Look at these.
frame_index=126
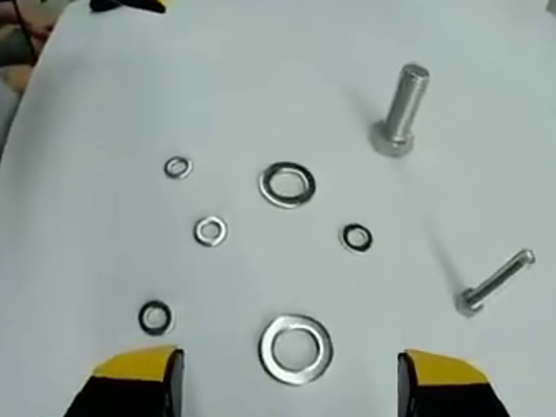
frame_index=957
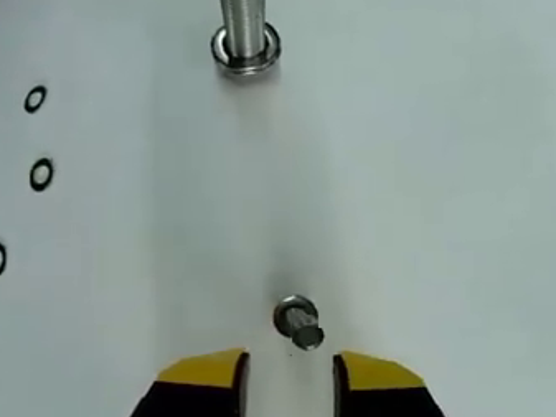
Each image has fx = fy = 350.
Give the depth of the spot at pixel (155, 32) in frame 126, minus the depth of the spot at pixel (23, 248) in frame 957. 18.4cm
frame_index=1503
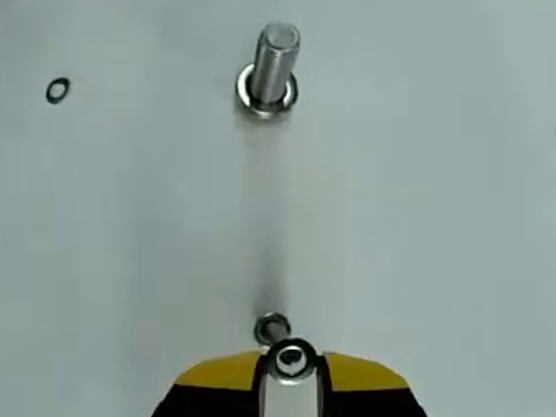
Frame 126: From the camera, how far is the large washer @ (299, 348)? approximately 15.8cm
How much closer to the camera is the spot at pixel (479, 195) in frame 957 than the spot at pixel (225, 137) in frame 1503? 3.0cm
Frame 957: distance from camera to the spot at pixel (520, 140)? approximately 17.4cm
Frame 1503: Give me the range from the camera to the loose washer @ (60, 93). approximately 18.6cm
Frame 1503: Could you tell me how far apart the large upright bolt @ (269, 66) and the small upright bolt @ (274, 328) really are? approximately 13.2cm
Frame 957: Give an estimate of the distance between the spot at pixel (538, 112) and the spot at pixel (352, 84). approximately 13.4cm
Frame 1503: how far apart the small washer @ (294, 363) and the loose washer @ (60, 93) approximately 20.7cm
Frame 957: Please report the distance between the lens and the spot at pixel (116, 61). approximately 17.9cm
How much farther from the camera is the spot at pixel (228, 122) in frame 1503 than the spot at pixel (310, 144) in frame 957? 2.9cm
